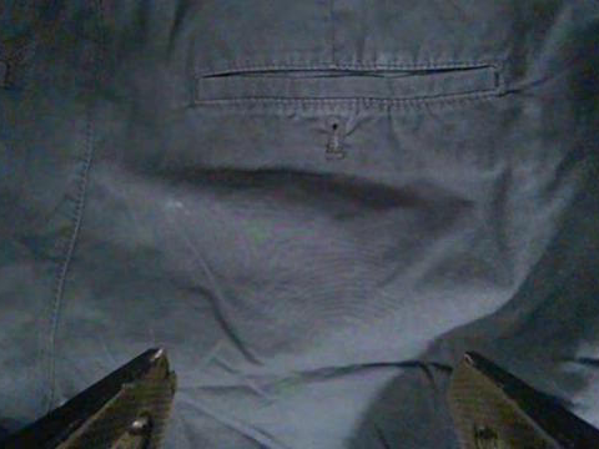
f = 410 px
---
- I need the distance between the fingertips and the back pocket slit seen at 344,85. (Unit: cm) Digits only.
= 15.3
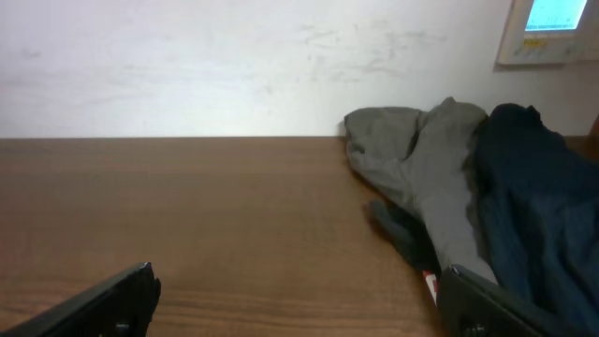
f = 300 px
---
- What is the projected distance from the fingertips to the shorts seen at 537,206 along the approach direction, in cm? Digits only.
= 17.1
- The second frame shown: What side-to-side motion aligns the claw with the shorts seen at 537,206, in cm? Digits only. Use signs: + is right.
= 22.4
